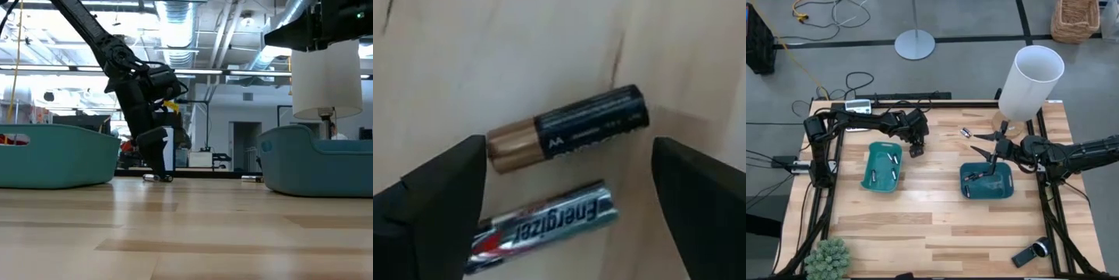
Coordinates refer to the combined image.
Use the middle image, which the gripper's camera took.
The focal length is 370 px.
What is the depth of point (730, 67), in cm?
12.3
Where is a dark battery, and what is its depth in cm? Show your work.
Location: (567, 126)
Edges: (559, 108), (573, 149)
Size in pixels = √((573 - 559)² + (149 - 108)²) = 43 px
True size ≈ 1.3 cm
Distance = focal length × true size / size in pixels = 370 × 1.3 / 43 = 11.2 cm
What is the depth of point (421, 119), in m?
0.13
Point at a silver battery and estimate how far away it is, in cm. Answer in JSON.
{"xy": [542, 224], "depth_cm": 11.3}
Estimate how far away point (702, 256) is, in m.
0.08
